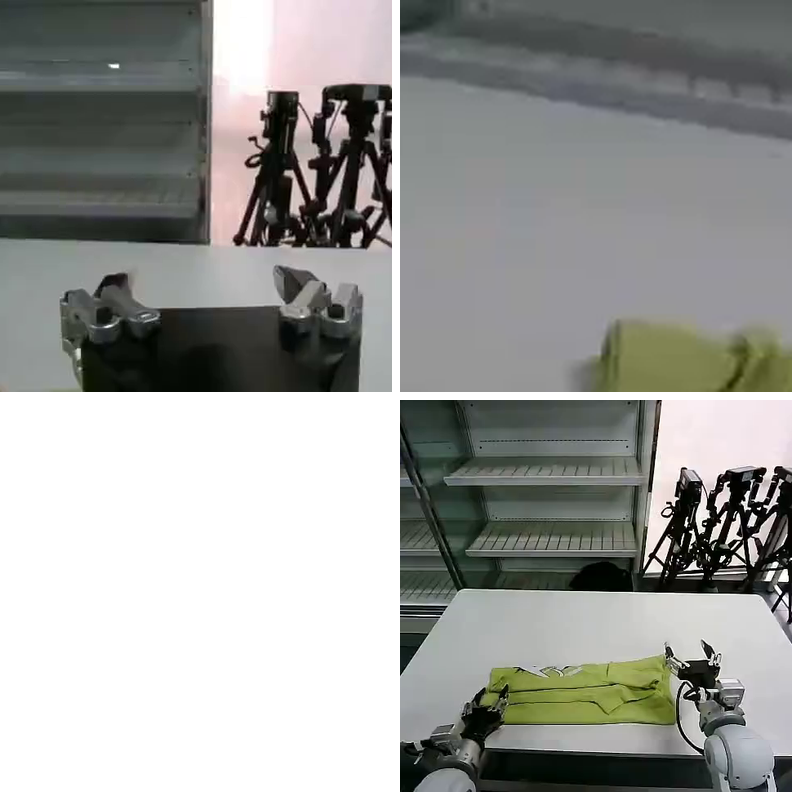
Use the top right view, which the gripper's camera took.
Looking through the camera, point 765,109 is about 102.7cm away.
Measured from the camera, the farther of point 617,274 and point 662,388 is point 617,274.
In this image, the depth of point 609,292 is roughly 34.2cm.
When point 620,302 and point 758,260 are compared by camera distance, the farther is point 758,260.
Measured from the camera, point 624,167 is 50.3cm away.
distance from point 617,274 to point 624,167 is roughly 15.4cm
From point 758,260 to point 765,109 it is 66.4cm.
